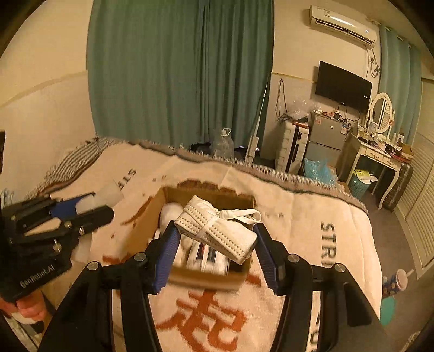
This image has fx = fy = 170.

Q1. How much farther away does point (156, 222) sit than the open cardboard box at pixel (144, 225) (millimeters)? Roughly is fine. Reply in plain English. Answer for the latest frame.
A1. The distance from the camera to point (156, 222) exceeds that to the open cardboard box at pixel (144, 225) by 51 mm.

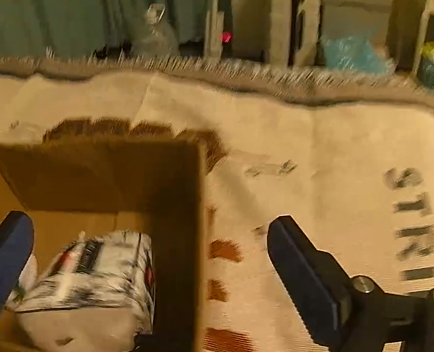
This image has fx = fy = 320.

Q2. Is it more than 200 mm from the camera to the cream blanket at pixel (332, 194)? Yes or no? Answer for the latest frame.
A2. yes

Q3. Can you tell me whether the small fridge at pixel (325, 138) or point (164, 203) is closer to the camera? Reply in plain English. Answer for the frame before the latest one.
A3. The small fridge at pixel (325, 138) and point (164, 203) differ in depth, and the closer of them is point (164, 203).

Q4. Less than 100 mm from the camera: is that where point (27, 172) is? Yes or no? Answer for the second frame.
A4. no

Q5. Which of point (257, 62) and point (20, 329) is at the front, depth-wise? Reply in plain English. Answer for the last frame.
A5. Comparing how far point (257, 62) and point (20, 329) are from the camera, the nearer is point (20, 329).

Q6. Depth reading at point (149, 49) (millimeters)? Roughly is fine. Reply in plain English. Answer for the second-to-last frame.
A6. The z-distance from the camera to point (149, 49) is 1011 mm.

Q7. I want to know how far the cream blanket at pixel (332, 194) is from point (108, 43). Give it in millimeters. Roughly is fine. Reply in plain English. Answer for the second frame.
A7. Point (108, 43) lies at a distance from the cream blanket at pixel (332, 194) of about 2148 mm.

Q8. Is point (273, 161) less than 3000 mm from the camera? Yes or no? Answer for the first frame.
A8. yes

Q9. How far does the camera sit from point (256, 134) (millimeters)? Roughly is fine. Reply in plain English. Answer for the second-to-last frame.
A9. The distance between the lens and point (256, 134) is 2090 mm.

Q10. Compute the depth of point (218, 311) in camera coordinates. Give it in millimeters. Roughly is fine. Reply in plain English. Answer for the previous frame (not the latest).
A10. The range from the camera to point (218, 311) is 250 mm.

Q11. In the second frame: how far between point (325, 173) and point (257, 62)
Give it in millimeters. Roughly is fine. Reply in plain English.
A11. The 3D distance between point (325, 173) and point (257, 62) comes to 1847 mm.

